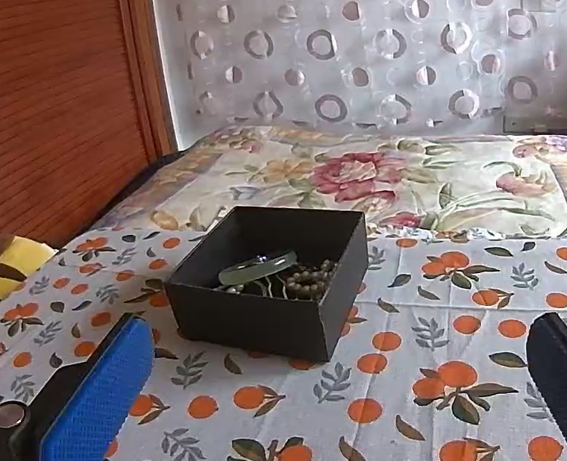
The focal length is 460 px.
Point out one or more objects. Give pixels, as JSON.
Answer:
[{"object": "box", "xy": [272, 289]}]

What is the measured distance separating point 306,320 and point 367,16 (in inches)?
78.61

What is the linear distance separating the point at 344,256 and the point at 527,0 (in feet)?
6.507

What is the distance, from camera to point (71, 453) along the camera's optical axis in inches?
2.97

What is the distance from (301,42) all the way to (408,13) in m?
0.545

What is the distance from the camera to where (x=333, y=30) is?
2.041 m

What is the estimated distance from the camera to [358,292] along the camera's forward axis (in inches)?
15.29

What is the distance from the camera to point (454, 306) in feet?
1.139

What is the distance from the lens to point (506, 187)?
1060 millimetres

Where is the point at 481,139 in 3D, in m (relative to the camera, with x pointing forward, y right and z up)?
(1.343, 0.626, 0.284)

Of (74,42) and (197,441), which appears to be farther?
(74,42)

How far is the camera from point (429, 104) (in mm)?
2077

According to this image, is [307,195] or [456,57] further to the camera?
[456,57]

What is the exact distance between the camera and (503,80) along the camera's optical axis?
1894 millimetres

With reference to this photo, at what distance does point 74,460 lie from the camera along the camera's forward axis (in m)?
0.075

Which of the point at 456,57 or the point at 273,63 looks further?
the point at 273,63

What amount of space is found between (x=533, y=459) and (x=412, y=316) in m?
0.156

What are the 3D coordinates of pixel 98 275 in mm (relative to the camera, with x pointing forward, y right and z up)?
(478, -204, -52)
